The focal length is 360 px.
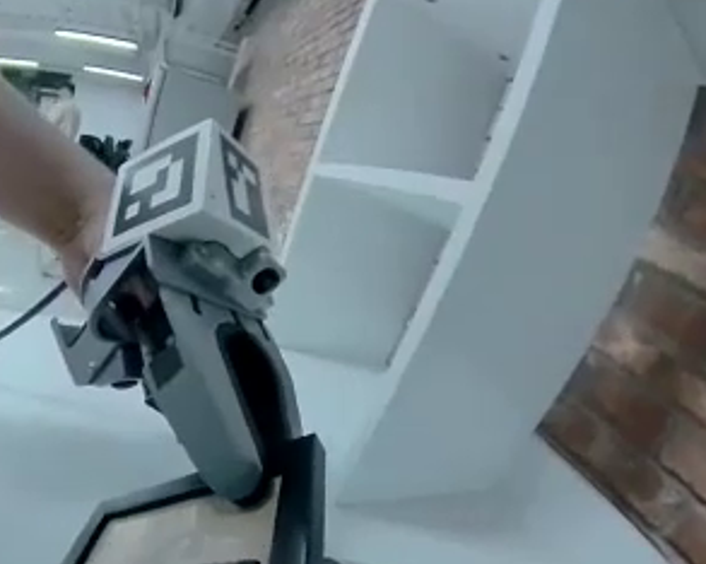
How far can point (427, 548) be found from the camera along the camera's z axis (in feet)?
0.826

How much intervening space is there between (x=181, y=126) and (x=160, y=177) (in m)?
2.400

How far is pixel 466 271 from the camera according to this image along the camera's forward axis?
236mm

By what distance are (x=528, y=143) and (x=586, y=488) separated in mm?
318

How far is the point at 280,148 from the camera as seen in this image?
1629 mm

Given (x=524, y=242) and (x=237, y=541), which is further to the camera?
(x=524, y=242)

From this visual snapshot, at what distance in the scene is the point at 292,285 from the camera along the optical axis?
1.597ft

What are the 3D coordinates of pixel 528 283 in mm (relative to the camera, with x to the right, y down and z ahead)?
(130, -3, 269)

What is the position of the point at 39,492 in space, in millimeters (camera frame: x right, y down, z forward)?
(-220, 138, 168)

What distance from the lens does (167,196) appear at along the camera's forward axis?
16.4 centimetres

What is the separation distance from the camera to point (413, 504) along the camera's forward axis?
11.74 inches

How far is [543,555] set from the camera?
0.931ft

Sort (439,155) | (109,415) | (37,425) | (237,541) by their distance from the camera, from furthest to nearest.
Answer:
1. (439,155)
2. (109,415)
3. (37,425)
4. (237,541)

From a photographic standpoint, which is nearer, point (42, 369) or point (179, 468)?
point (179, 468)

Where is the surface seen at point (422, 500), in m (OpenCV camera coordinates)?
(0.074, 0.203, 0.309)

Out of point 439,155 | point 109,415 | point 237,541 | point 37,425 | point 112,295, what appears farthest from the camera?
point 439,155

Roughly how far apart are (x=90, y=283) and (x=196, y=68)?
11.624ft

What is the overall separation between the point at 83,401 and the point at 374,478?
0.913ft

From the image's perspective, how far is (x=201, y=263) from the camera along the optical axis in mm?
176

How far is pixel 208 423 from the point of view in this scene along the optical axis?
0.135 meters

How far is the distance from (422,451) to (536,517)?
0.588 feet

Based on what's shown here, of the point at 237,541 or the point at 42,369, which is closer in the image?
the point at 237,541

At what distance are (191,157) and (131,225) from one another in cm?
4.5
